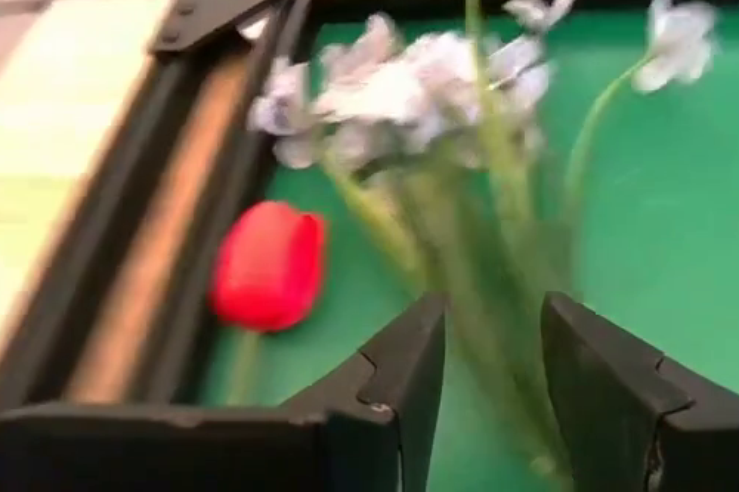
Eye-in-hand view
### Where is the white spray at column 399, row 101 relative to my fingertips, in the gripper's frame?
Left 25 millimeters, up 38 millimeters, forward 107 millimeters.

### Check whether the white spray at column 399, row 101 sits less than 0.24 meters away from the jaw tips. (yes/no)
Yes.

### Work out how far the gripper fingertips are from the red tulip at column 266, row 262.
92 millimeters.

